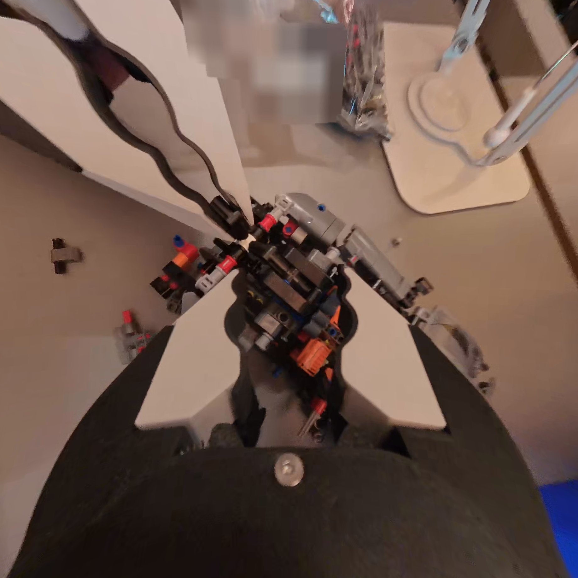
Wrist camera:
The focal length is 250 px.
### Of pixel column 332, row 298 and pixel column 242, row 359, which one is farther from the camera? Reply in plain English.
Of pixel column 242, row 359 and pixel column 332, row 298, the camera is farther from pixel column 332, row 298.

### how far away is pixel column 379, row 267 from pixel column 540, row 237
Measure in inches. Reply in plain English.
The actual distance between pixel column 540, row 237 and pixel column 379, row 267 is close to 9.4 inches.

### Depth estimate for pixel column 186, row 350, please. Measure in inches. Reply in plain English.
Along the camera's viewing axis, pixel column 186, row 350 is 3.2 inches out.

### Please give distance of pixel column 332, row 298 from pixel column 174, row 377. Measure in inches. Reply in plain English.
distance from pixel column 332, row 298 to pixel column 174, row 377 is roughly 3.7 inches

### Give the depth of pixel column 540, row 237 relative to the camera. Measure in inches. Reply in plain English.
Pixel column 540, row 237 appears at a camera distance of 10.6 inches.

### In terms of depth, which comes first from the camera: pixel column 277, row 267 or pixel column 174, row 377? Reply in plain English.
Between pixel column 174, row 377 and pixel column 277, row 267, the nearer to the camera turns out to be pixel column 174, row 377.

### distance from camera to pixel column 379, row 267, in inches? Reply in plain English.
Relative to the camera, pixel column 379, row 267 sits at a depth of 6.4 inches.

